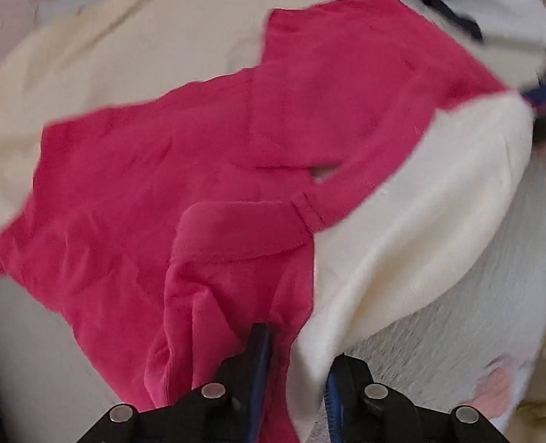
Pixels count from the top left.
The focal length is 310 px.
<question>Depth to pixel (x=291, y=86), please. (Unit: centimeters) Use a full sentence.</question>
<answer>Measured from the camera, pixel (x=291, y=86) is 16.9 centimeters away.</answer>
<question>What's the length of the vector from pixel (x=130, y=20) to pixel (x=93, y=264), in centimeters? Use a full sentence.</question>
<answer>The estimated distance from pixel (x=93, y=264) to pixel (x=130, y=20) is 29.4 centimeters.</answer>
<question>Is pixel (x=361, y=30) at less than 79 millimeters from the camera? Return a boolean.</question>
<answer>False</answer>
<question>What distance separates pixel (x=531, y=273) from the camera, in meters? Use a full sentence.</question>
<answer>Pixel (x=531, y=273) has a depth from the camera of 0.110 meters.</answer>
